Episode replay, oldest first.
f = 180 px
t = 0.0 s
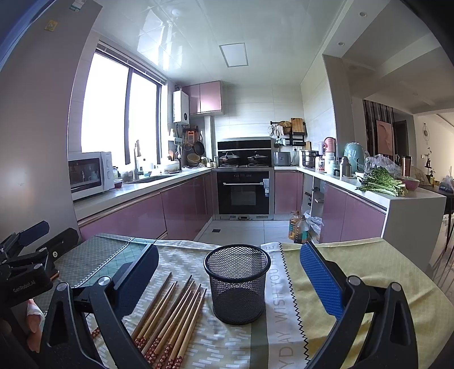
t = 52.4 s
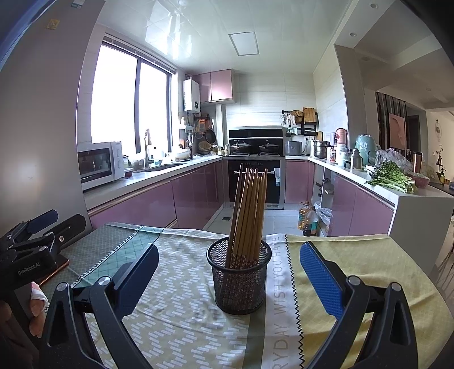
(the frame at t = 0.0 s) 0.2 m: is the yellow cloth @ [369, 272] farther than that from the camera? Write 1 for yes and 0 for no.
1
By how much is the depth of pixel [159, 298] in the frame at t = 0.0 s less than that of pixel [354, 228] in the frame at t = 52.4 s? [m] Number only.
0.59
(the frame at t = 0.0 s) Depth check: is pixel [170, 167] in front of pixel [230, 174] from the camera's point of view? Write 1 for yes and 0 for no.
1
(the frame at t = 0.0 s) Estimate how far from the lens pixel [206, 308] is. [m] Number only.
0.23
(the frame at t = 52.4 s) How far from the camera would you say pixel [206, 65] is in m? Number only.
2.09
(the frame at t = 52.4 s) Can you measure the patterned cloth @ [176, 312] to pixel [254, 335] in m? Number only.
0.12
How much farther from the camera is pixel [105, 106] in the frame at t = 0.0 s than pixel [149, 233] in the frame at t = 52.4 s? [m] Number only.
0.73
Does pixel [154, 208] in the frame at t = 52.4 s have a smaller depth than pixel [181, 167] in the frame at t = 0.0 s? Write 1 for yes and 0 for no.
1
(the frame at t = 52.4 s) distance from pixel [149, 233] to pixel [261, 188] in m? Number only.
0.36
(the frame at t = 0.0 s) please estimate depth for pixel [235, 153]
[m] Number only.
2.63
